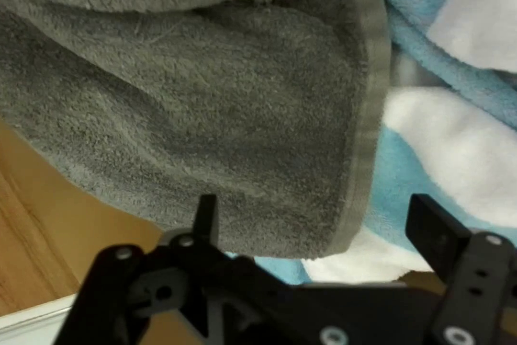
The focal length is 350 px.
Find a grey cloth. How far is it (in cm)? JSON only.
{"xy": [180, 98], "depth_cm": 22.2}
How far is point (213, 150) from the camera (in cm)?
23.4
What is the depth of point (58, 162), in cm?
25.7
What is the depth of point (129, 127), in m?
0.231
